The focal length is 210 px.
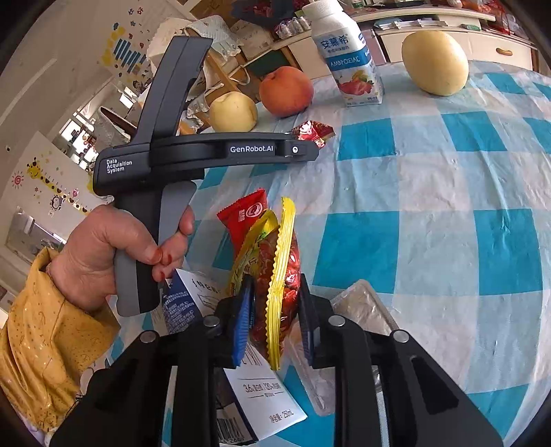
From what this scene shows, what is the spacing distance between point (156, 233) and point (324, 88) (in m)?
0.304

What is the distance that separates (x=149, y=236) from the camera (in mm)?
123

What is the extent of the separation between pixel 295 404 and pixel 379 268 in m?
0.101

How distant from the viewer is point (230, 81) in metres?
1.102

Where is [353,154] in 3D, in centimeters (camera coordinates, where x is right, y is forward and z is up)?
(6.9, 17.6, 6.6)

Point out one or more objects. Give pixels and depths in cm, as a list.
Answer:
- yellow-edged snack packet [281,275]: 9.1 cm

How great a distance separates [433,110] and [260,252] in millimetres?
214

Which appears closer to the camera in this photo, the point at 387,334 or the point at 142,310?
the point at 387,334

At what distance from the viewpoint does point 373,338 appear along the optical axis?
0.225ft

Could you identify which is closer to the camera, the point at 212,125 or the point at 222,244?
the point at 222,244

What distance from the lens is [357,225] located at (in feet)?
0.465

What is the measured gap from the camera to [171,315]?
0.113 m

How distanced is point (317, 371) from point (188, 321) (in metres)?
0.080

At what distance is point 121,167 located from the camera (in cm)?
9.1

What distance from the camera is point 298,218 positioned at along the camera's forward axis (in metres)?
0.175

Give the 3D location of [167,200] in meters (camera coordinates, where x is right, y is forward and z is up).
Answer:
(-0.077, 0.134, 0.019)

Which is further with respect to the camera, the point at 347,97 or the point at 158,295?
the point at 347,97

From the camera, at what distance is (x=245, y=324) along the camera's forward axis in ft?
0.277
